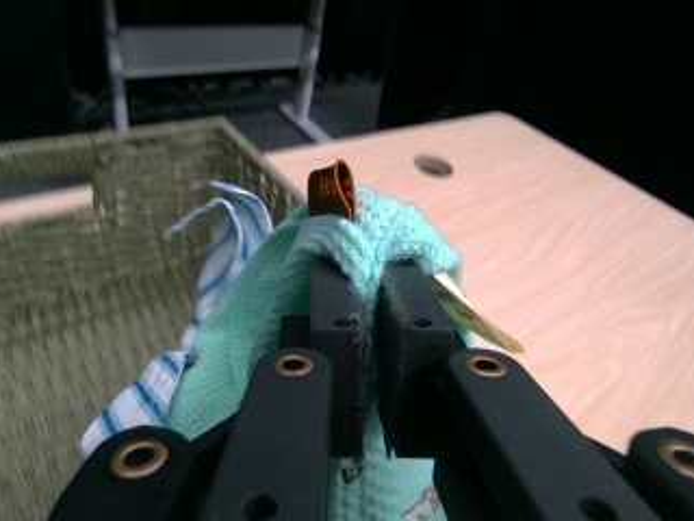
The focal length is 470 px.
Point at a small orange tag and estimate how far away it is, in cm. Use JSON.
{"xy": [332, 200], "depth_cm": 11.2}
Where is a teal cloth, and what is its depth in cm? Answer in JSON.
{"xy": [391, 233], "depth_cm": 10.9}
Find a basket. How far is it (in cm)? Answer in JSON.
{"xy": [20, 315], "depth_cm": 30.4}
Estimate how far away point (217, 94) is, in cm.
212.5
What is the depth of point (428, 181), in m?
0.536
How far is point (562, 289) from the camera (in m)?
0.430
